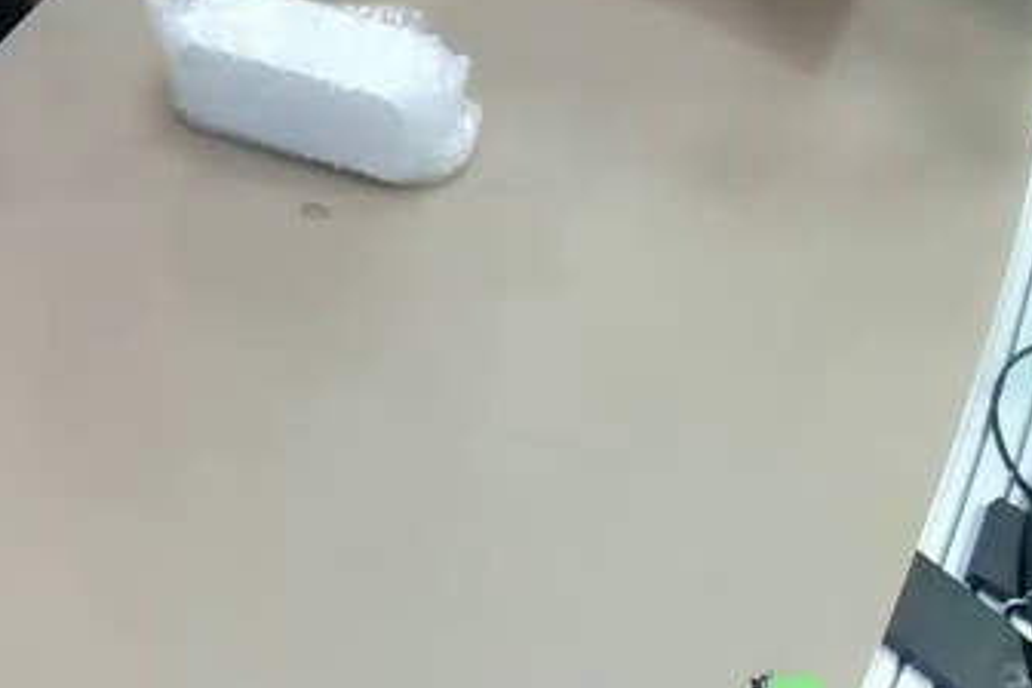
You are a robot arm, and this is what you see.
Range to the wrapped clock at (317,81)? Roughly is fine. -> 0.53 m
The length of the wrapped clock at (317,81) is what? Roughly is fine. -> 0.17 m
